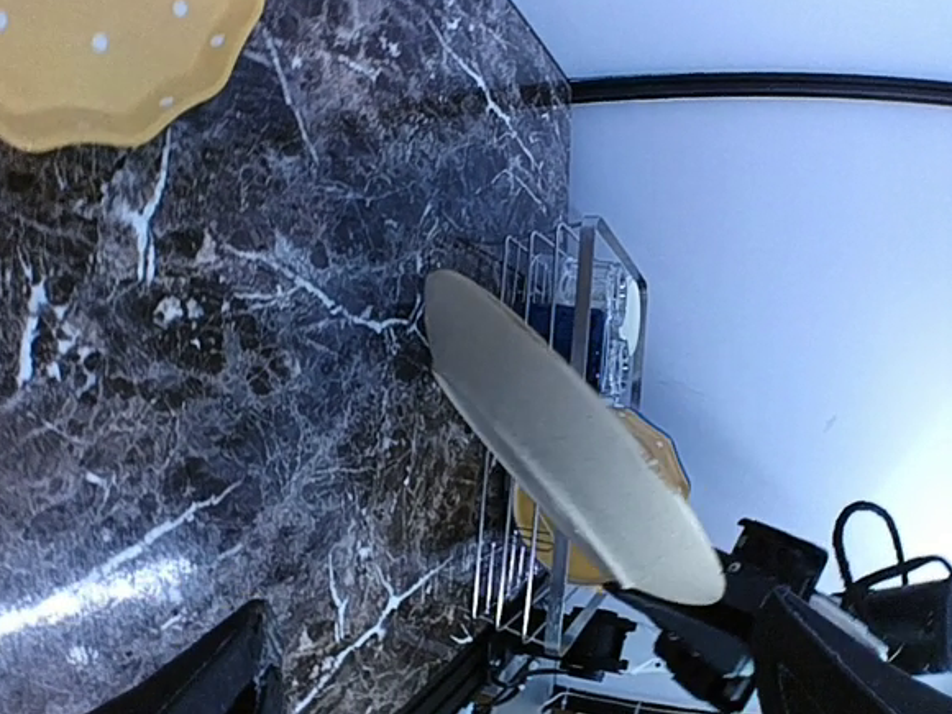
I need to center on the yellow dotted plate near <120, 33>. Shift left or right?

left

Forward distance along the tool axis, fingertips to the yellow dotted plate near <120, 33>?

around 14.2 centimetres

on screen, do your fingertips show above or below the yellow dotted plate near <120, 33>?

below

